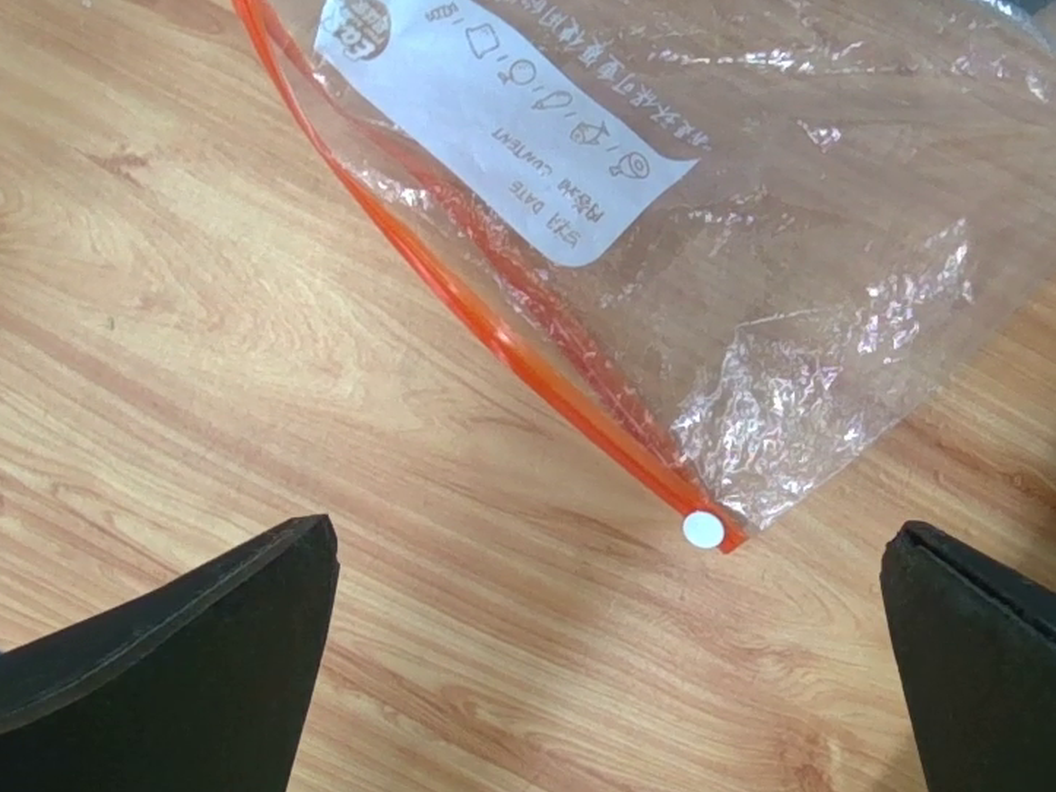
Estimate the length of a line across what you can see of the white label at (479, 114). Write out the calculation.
Real size: about 4.7 cm
Endpoints: (441, 162), (534, 47)
Apparent size = sqrt((534 - 441)^2 + (162 - 47)^2) = 148 px
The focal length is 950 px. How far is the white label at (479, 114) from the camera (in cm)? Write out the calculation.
Distance = focal length * real size / apparent size = 950 * 4.7 / 148 = 30.2 cm
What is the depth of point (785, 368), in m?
0.355
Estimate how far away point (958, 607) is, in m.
0.119
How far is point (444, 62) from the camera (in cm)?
30.5
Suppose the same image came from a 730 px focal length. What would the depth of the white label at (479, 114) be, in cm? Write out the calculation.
Distance = focal length * real size / apparent size = 730 * 4.7 / 148 = 23.2 cm
